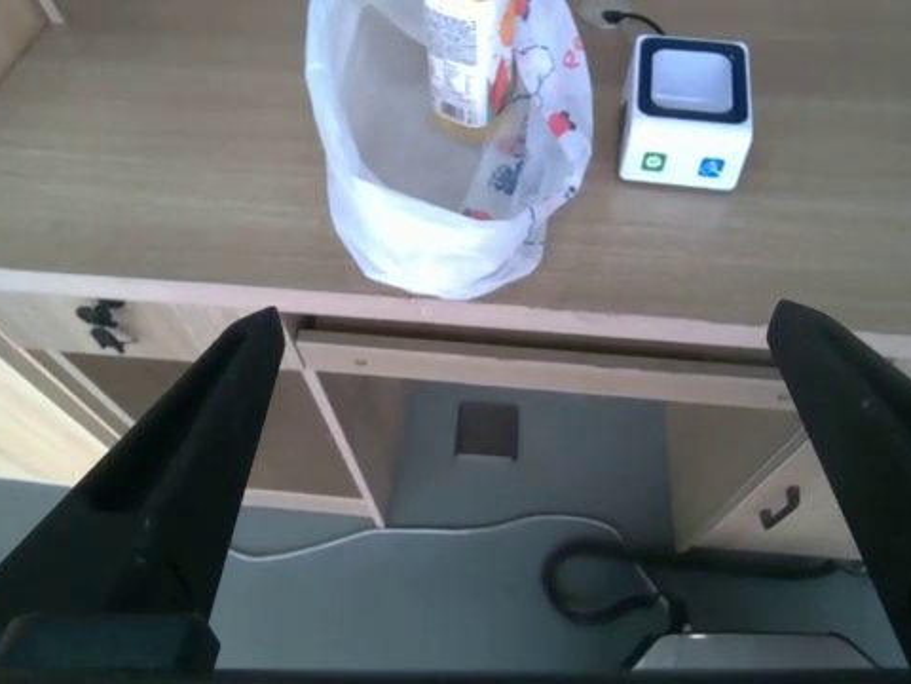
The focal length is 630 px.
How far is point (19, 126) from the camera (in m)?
0.565
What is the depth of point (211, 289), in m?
0.469
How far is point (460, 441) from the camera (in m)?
1.161
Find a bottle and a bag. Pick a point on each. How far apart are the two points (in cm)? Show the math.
Bottle: at (467, 75), depth ≈ 49.8 cm
Bag: at (441, 183), depth ≈ 51.8 cm
Gap across the image ≈ 8.5 cm
Depth gap = 51.8 − 49.8 = 2.0 cm
Distance = √(gap across the image² + depth gap²) = √(8.5² + 2.0²) = 8.7 cm
